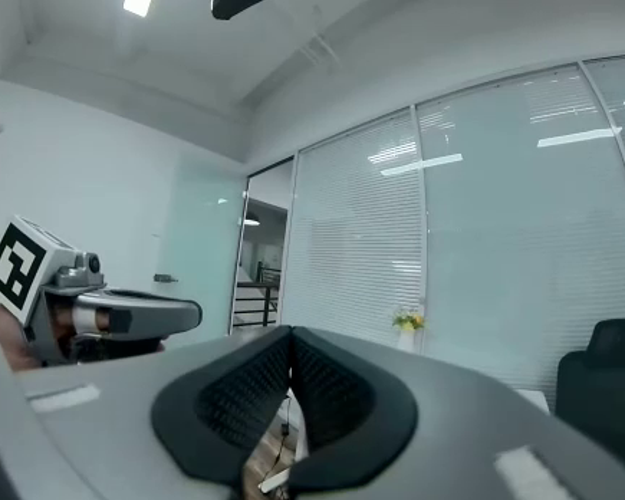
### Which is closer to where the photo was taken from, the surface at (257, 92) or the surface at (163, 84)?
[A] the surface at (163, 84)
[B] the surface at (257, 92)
A

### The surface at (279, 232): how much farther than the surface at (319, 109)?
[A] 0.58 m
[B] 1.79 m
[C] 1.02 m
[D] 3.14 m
C

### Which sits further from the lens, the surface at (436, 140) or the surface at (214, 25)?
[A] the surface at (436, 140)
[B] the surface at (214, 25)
B

